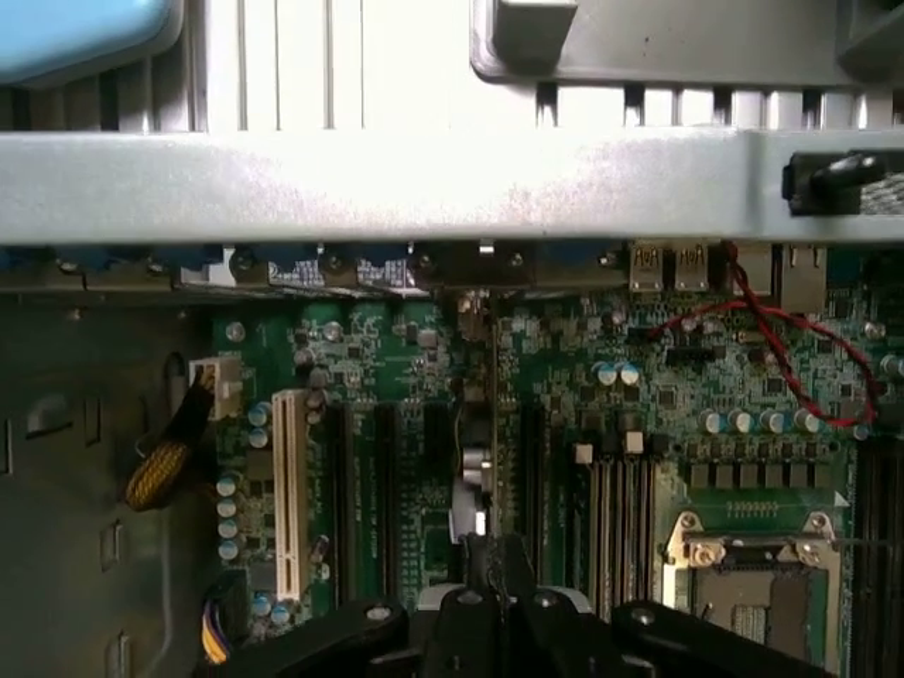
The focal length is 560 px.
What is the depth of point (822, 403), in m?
0.236
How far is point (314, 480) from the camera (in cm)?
24.1
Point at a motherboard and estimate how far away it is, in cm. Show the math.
Pixel: (623, 427)
Opposite edges: (217, 442), (880, 463)
Size in pixels = √((880 − 217)² + (463 − 442)²) = 663 px
Physical size ≈ 28.4 cm
Depth = focal length × physical size / size in pixels = 560 × 28.4 / 663 = 24.0 cm
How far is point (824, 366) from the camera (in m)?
0.235
